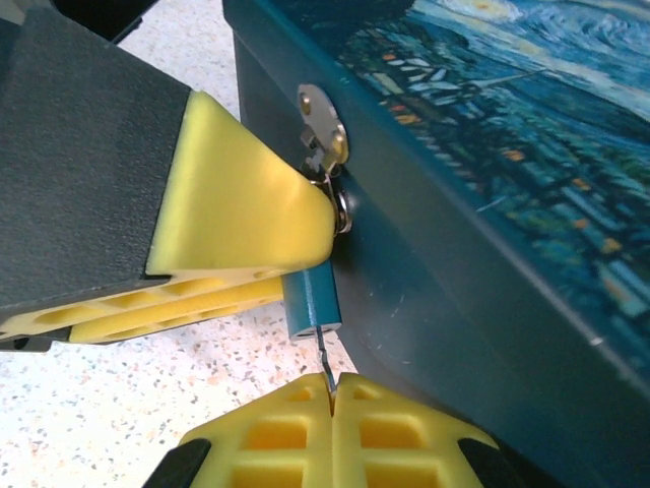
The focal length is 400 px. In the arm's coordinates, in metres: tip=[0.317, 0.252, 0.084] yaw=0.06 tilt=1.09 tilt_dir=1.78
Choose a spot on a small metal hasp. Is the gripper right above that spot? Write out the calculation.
Small metal hasp: pixel (323, 114)
Where the gripper would land: (383, 442)
Offset right in the image ≈ 0.011 m (as if seen from straight overhead; perspective puts the point's pixel left of the landing spot)
Offset up in the image ≈ 0.044 m
Image right, in the arm's axes = (cos(yaw), sin(yaw)) = (cos(0.06), sin(0.06)) = (0.998, 0.060)
Image up, in the arm's axes = (-sin(yaw), cos(yaw)) = (-0.060, 0.998)
Move = offset right × image right + offset up × image up = 0.011 × (0.998, 0.060) + 0.044 × (-0.060, 0.998) = (0.008, 0.045) m
Target = tip + move = (0.317, 0.252) + (0.008, 0.045) = (0.325, 0.297) m
Distance to move = √(0.008² + 0.045²) = 0.046 m
Lined up (within 0.02 m)? 0.046 ≥ 0.02, so no
